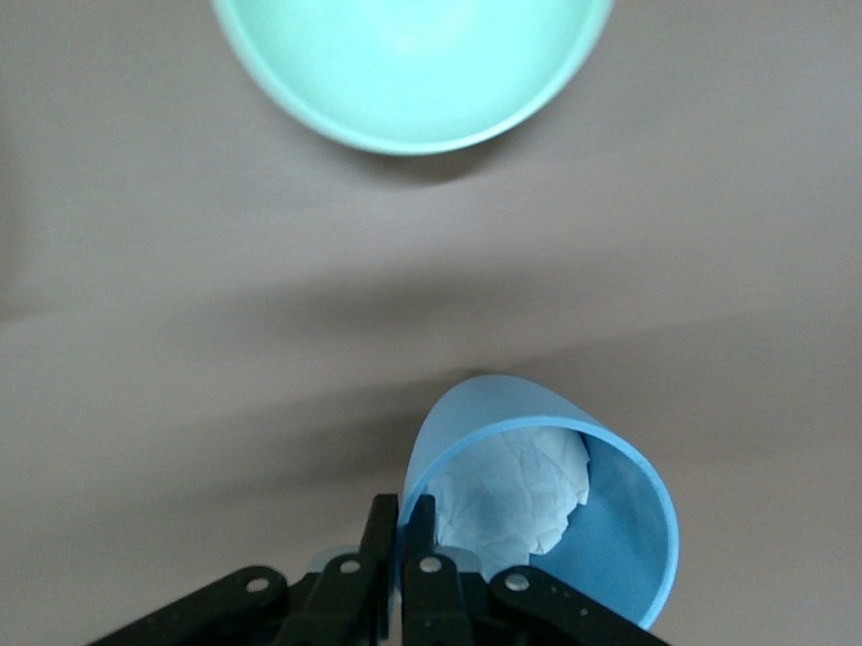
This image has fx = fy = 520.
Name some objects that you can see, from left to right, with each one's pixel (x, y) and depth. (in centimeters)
1. mint green bowl: [393, 77], 21.9 cm
2. white crumpled tissue: [507, 498], 20.7 cm

